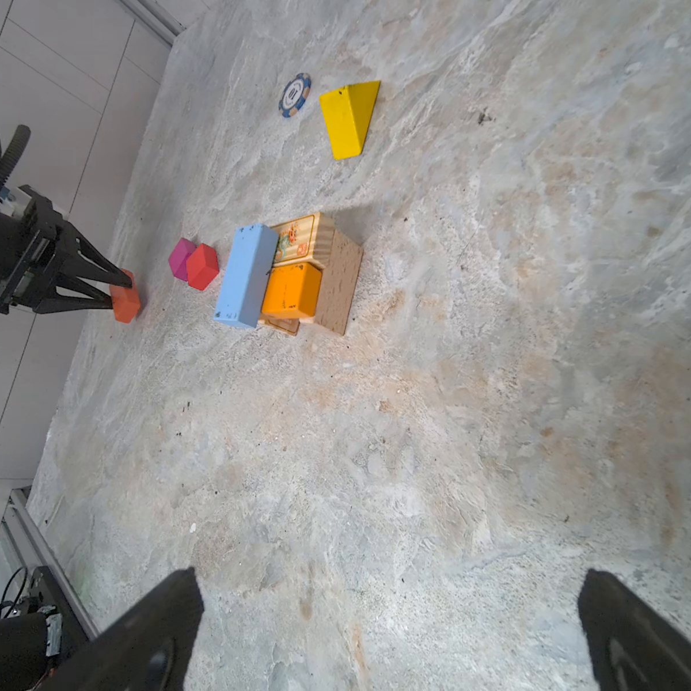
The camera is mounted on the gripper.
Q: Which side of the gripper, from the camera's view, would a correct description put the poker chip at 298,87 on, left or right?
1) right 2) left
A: 2
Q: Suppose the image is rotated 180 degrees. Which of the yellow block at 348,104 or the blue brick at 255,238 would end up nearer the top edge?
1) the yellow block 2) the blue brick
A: 2
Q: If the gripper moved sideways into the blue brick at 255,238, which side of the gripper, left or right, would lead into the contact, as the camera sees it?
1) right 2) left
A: 2
